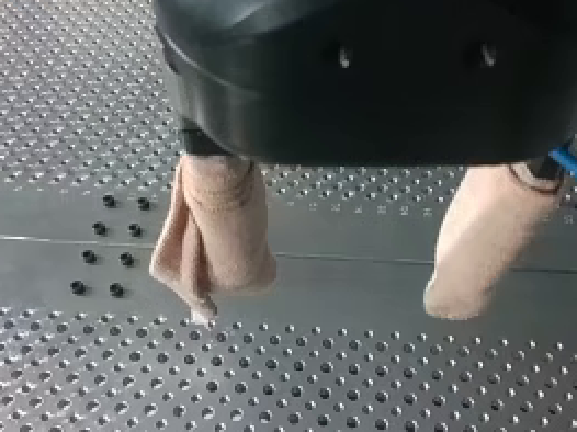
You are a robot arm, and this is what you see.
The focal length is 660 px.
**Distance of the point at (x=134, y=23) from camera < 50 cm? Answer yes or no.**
no

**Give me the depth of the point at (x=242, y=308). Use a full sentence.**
Relative to the camera, the point at (x=242, y=308) sits at a depth of 51.4 cm.

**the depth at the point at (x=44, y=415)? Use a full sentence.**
In this image, the depth of the point at (x=44, y=415) is roughly 46.4 cm.

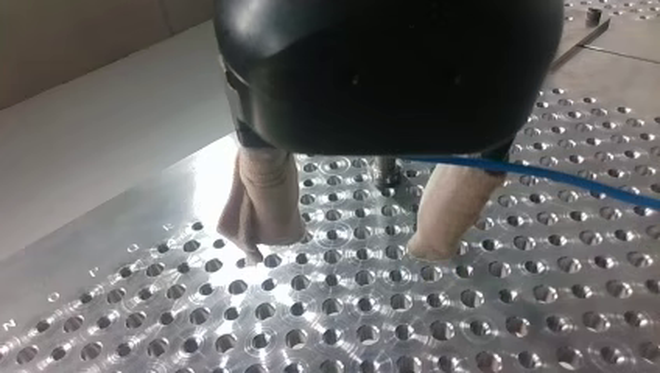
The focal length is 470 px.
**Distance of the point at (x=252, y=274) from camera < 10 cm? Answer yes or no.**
no

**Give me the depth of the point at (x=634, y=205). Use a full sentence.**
Relative to the camera, the point at (x=634, y=205) sits at a depth of 21.8 cm.

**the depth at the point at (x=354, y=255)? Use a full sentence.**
In this image, the depth of the point at (x=354, y=255) is roughly 21.7 cm.

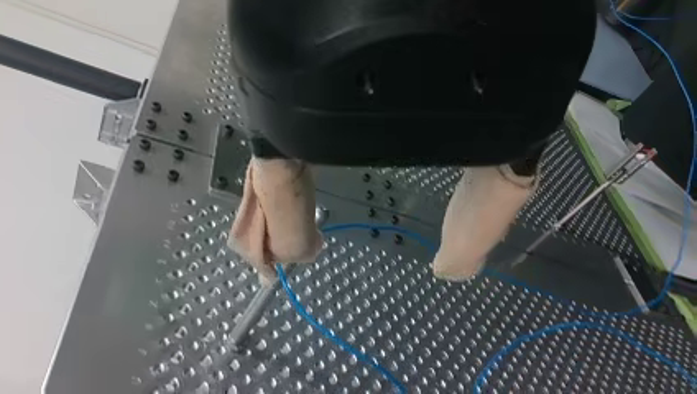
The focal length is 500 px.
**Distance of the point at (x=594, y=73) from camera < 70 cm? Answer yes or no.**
no

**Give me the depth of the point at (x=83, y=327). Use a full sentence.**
Relative to the camera, the point at (x=83, y=327) sits at a depth of 33.3 cm.

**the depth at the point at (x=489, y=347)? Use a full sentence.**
In this image, the depth of the point at (x=489, y=347) is roughly 51.1 cm.

